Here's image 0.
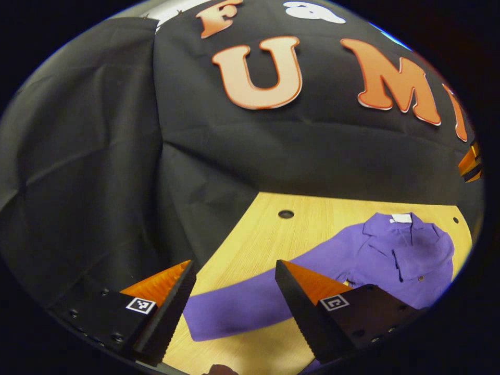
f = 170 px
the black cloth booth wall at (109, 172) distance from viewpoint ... 48 centimeters
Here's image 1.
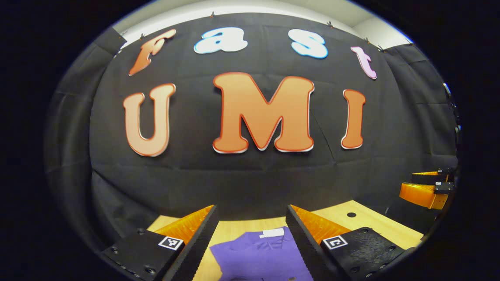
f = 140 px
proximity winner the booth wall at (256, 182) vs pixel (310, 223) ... pixel (310, 223)
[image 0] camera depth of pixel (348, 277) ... 27 centimeters
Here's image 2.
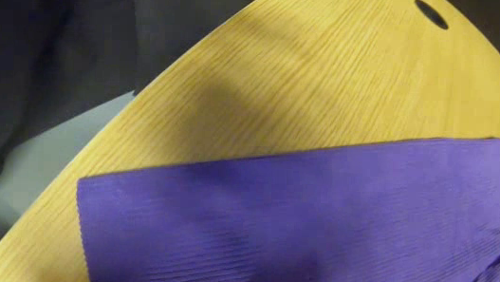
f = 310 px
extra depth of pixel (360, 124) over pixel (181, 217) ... 5 centimeters
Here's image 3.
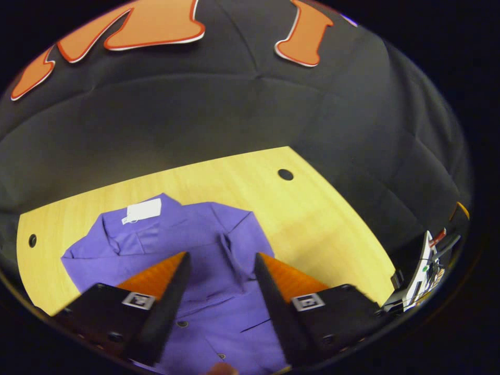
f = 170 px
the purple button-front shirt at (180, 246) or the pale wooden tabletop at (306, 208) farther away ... the pale wooden tabletop
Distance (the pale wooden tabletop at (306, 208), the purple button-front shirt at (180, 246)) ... 33 centimeters
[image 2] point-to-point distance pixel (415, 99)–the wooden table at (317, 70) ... 9 centimeters
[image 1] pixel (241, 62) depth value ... 49 centimeters
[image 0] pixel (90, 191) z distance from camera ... 40 centimeters
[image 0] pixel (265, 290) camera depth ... 28 centimeters
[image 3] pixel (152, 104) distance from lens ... 25 centimeters
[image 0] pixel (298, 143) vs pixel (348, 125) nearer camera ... pixel (348, 125)
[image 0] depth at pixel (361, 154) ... 49 centimeters
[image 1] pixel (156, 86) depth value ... 50 centimeters
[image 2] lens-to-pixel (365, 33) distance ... 23 centimeters
